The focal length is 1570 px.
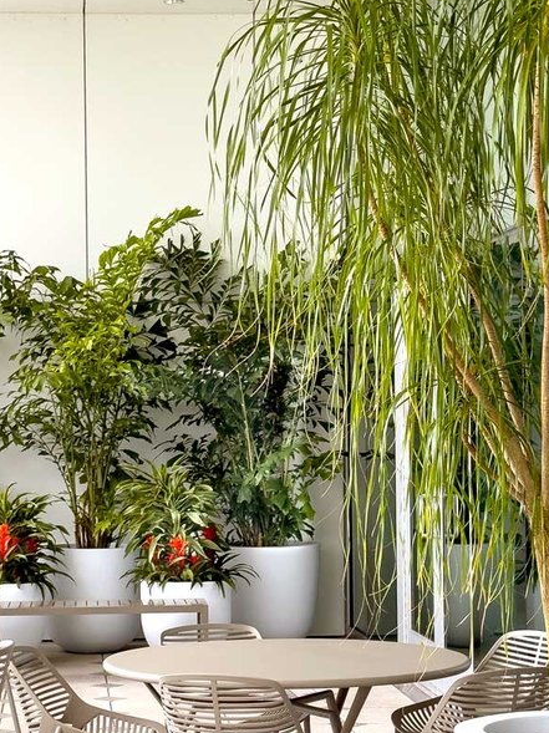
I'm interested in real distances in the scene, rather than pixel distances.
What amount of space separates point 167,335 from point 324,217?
267 inches

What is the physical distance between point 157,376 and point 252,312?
742 mm

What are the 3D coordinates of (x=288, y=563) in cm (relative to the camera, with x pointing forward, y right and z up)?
(985, 9, -124)

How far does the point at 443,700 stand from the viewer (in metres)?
4.25

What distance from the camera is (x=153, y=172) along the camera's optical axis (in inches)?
418

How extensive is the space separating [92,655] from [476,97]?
6802 mm

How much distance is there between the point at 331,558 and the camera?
34.7 ft

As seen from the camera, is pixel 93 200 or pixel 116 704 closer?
pixel 116 704

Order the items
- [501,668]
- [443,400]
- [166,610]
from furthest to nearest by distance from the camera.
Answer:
[166,610] → [501,668] → [443,400]

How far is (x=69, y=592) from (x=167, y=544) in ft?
2.72

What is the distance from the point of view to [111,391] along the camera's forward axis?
32.3 feet

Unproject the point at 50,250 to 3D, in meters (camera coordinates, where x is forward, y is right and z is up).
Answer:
(10.49, -1.50, 0.78)

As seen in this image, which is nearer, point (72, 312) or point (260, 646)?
point (260, 646)

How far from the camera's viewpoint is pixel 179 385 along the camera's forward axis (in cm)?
998

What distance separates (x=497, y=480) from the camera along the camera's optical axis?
152 inches

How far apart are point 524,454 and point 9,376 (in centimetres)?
691

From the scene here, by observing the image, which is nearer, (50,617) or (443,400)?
(443,400)

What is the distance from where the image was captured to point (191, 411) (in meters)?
10.5

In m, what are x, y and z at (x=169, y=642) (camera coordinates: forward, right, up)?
(5.40, -0.36, -0.96)

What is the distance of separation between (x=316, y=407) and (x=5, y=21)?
3.34 meters

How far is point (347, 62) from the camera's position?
3632 mm

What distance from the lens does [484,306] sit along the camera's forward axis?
3801 millimetres

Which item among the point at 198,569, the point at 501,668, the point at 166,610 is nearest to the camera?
the point at 501,668
